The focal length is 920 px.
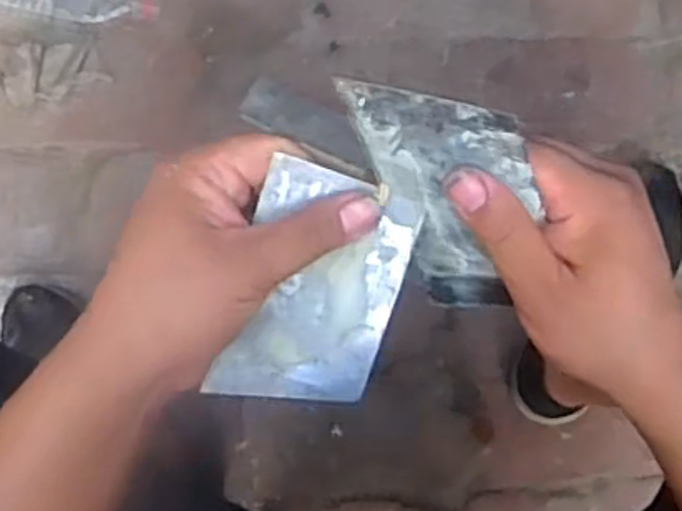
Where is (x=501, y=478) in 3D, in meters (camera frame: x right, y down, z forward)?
(0.169, 0.235, 0.958)

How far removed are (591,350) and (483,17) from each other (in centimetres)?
64.5

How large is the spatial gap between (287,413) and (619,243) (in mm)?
625

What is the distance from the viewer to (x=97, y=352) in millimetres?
411

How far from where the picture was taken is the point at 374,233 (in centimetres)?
43.5

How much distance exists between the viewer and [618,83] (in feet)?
3.18

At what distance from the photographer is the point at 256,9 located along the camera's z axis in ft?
3.20

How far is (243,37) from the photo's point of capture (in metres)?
0.97

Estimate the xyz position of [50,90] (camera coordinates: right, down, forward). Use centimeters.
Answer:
(-28.5, -16.4, 95.9)

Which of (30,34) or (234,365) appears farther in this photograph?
(30,34)

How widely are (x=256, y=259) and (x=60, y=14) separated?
0.64m

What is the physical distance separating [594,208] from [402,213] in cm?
9.2

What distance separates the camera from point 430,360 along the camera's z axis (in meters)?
0.94

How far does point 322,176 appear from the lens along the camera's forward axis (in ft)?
1.42

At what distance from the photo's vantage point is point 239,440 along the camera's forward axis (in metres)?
0.96

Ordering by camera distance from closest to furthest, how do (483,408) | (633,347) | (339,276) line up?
(633,347) → (339,276) → (483,408)

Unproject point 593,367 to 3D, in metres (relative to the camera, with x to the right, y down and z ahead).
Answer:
(0.111, 0.050, 0.398)

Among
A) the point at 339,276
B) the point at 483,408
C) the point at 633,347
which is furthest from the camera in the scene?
the point at 483,408

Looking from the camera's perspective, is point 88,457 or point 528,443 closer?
point 88,457

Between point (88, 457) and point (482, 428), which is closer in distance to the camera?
point (88, 457)

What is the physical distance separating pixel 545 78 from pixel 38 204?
0.53 metres

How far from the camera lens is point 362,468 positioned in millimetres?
954

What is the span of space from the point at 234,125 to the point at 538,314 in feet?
2.06
